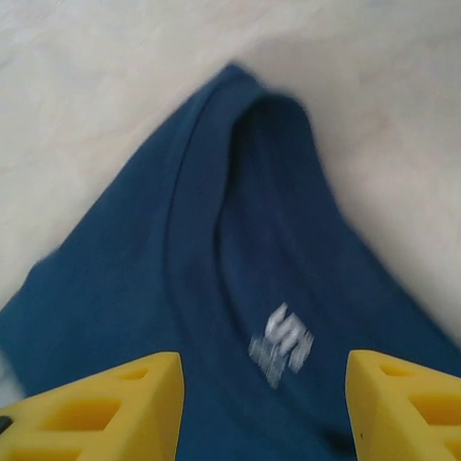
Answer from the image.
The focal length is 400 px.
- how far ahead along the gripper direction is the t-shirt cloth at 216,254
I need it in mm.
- 91 millimeters
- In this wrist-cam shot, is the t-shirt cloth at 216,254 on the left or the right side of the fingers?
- Left
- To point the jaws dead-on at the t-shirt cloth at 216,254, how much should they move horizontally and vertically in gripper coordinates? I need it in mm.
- Left 20 millimeters; down 23 millimeters
